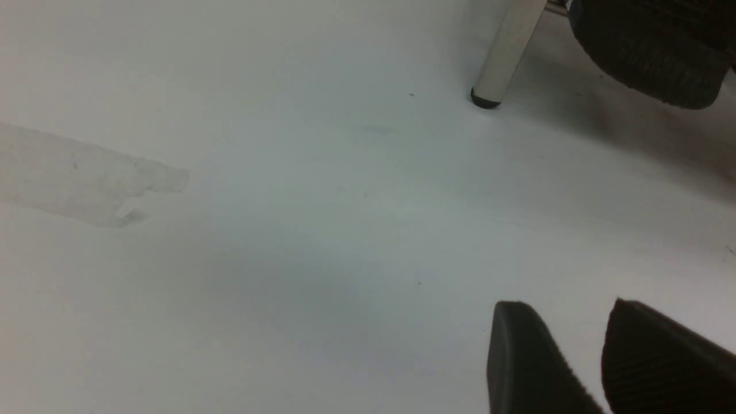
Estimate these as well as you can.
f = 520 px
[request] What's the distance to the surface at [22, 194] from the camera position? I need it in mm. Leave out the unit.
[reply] 247
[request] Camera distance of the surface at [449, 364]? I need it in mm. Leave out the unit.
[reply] 238
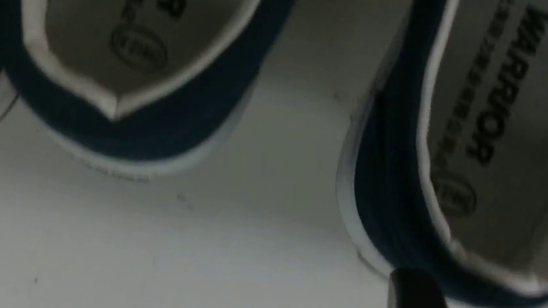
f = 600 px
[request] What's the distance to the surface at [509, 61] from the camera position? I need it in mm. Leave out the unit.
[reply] 197
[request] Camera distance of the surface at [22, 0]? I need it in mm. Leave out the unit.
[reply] 144
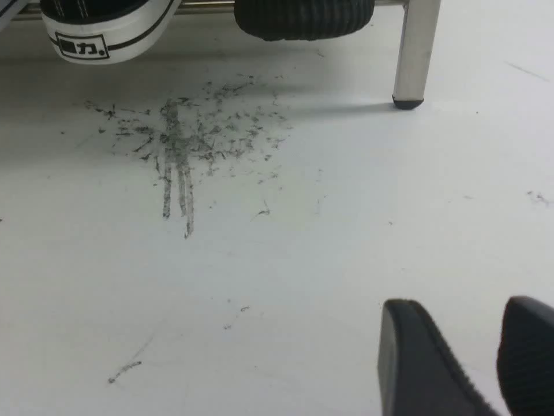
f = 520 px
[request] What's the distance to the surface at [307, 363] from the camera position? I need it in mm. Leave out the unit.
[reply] 244
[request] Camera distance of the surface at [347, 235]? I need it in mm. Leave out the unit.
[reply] 303
